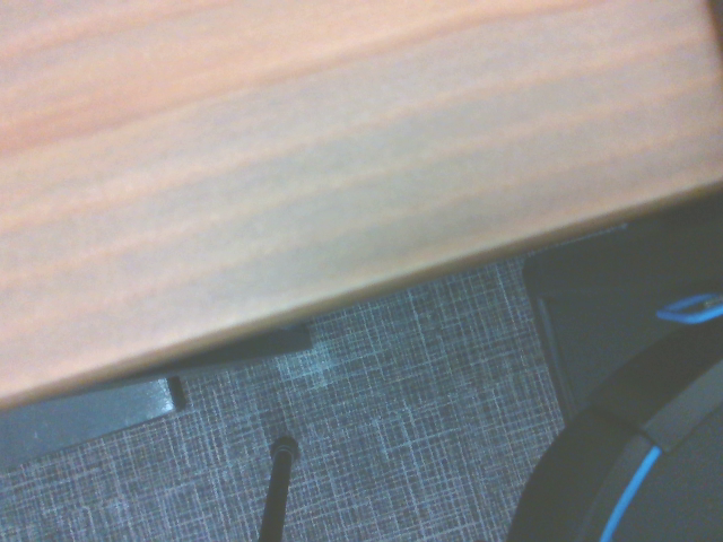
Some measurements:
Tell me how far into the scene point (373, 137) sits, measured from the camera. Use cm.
6.9 centimeters

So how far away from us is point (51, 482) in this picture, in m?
0.843 meters

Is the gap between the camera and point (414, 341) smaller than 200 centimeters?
yes

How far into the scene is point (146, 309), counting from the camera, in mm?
68 millimeters

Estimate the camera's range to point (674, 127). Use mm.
70 millimeters

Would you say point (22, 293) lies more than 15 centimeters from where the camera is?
no

